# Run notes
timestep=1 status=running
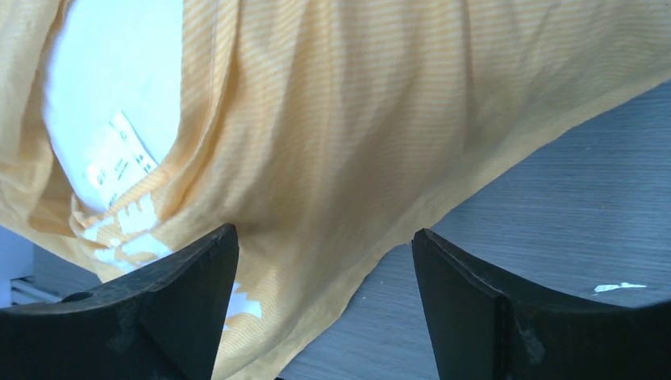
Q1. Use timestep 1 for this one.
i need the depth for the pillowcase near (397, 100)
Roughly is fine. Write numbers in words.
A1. twelve centimetres

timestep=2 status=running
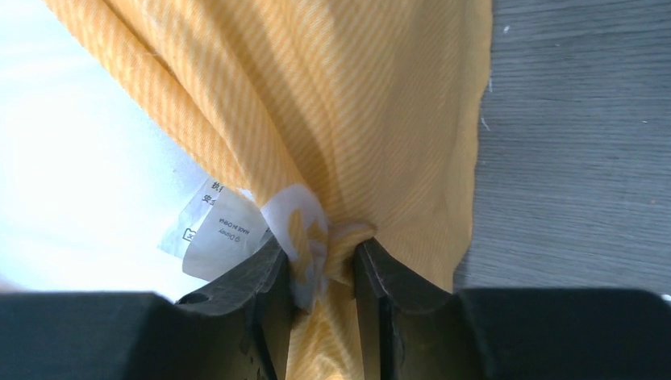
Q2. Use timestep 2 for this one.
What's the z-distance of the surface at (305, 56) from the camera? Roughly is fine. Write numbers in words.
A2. eleven centimetres

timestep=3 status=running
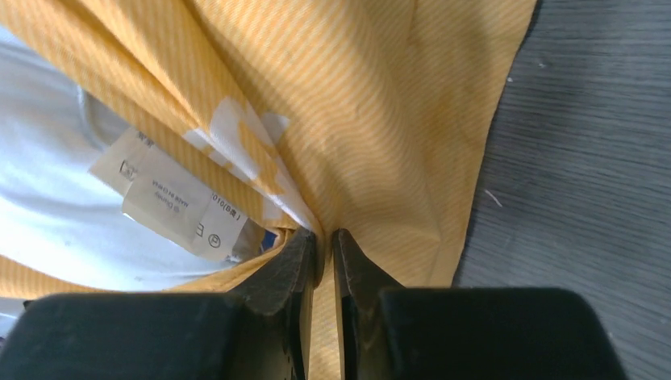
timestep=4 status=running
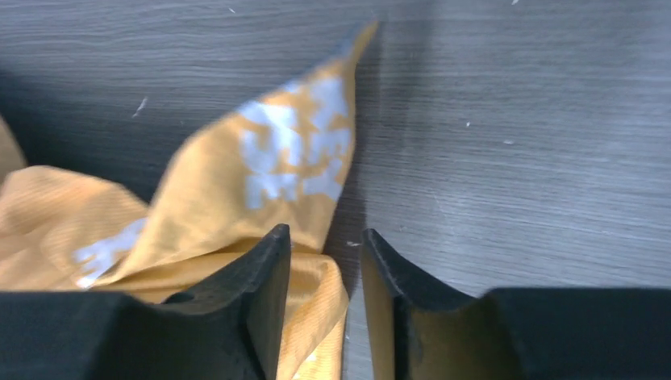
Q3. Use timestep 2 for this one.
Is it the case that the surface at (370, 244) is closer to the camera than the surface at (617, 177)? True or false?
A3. true

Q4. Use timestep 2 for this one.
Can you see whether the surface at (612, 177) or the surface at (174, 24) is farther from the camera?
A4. the surface at (612, 177)

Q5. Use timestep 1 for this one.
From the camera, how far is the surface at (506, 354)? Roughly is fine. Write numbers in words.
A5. seven centimetres

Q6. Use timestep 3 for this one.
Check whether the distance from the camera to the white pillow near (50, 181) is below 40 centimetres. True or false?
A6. true

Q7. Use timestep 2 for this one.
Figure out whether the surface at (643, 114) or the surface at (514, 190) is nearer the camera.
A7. the surface at (643, 114)

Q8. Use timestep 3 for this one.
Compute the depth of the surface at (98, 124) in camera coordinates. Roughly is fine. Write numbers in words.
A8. fourteen centimetres

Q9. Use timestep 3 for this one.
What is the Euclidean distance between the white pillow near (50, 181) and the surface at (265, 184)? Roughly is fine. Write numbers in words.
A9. ten centimetres

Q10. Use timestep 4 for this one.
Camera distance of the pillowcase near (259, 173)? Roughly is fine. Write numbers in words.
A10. seventeen centimetres

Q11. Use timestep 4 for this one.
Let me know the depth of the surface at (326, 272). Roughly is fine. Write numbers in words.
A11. nineteen centimetres

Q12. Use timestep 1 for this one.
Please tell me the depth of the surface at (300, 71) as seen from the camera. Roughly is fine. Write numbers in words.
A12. eleven centimetres

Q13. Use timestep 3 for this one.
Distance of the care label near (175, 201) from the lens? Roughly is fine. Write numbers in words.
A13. thirteen centimetres

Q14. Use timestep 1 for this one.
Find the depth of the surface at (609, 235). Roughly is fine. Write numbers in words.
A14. twenty-three centimetres

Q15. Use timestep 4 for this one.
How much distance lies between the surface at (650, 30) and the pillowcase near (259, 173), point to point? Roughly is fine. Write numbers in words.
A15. eighteen centimetres

